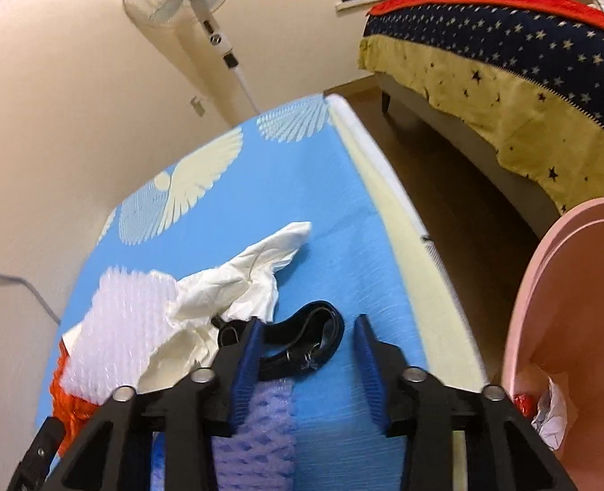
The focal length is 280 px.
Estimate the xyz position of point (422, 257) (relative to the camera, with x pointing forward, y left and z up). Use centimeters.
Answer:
(13.6, -6.4, -0.6)

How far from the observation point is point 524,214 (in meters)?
0.319

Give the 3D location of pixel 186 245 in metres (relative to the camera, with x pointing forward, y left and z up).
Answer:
(0.257, 0.115, 0.001)

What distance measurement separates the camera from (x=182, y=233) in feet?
0.911

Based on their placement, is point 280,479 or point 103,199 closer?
point 280,479

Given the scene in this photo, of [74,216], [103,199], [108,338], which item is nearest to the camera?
[108,338]

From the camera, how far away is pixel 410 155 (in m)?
0.846

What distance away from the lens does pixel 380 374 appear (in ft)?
0.255

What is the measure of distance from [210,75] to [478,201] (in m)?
1.290

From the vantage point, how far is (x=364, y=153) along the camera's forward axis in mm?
217

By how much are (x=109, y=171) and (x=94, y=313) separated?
52.0 centimetres

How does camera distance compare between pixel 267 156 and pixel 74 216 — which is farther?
pixel 74 216

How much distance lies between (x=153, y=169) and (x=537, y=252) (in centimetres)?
79.5

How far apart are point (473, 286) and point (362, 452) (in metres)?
0.551

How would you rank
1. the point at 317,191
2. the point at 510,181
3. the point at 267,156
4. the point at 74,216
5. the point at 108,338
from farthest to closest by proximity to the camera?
the point at 74,216, the point at 510,181, the point at 267,156, the point at 317,191, the point at 108,338

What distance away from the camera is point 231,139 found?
0.376 metres

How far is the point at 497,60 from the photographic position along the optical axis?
0.229m

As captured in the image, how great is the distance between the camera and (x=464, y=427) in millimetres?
60

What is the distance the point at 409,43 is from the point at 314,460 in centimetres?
70.9

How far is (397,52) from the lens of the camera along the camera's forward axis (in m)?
0.551

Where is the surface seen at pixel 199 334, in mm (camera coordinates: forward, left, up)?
(138, 56, -48)

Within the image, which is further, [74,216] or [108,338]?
[74,216]

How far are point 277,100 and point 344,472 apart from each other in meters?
1.452
